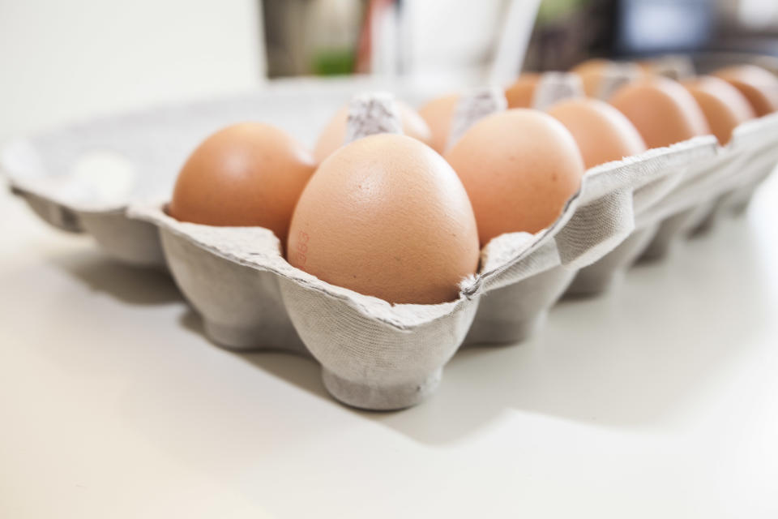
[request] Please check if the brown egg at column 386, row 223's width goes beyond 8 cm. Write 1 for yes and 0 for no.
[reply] 0
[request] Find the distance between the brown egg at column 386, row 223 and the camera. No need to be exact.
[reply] 20 cm
